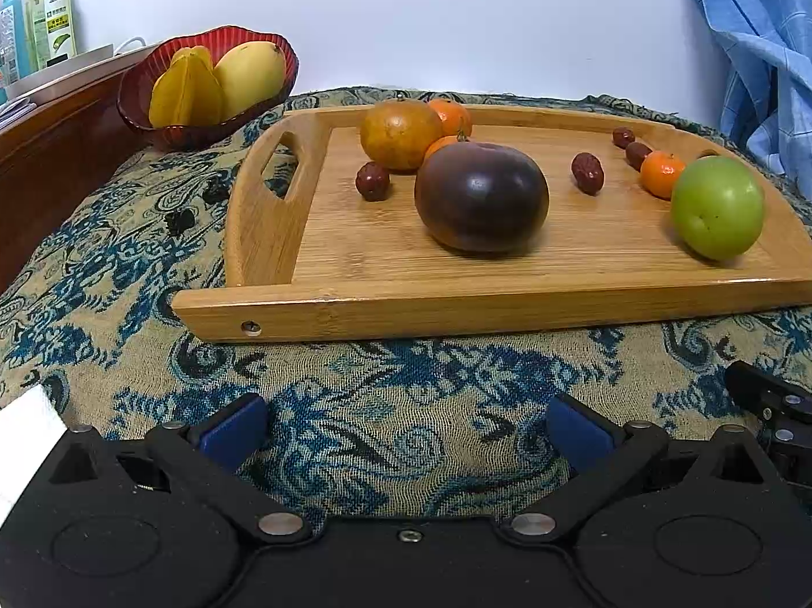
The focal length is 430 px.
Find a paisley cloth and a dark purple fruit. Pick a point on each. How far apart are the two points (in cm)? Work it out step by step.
Paisley cloth: at (429, 425), depth ≈ 14.8 cm
Dark purple fruit: at (480, 196), depth ≈ 17.9 cm
Difference across the image ≈ 9.1 cm
Depth difference = 17.9 − 14.8 = 3.1 cm
Distance = √(difference across the image² + depth difference²) = √(9.1² + 3.1²) = 9.6 cm
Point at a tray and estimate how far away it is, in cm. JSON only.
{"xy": [320, 263], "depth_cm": 20.2}
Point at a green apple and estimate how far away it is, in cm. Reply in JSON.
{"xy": [717, 198], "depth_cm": 17.6}
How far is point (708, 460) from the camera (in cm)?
7.1
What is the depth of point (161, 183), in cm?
32.1
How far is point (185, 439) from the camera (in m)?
0.09
